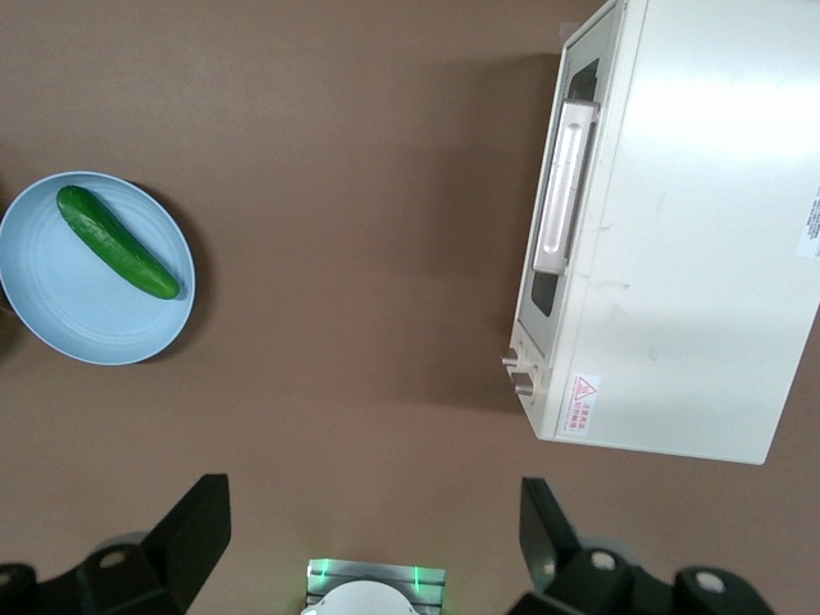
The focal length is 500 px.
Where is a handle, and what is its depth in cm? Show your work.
Pixel: (579, 114)
Edges: (546, 271), (581, 102)
Size in pixels = √((581 - 546)² + (271 - 102)²) = 173 px
Actual size ≈ 13.1 cm
Distance from the camera = focal length × actual size / size in pixels = 500 × 13.1 / 173 = 37.9 cm
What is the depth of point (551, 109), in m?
0.55
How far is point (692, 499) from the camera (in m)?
0.68
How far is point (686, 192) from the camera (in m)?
0.37
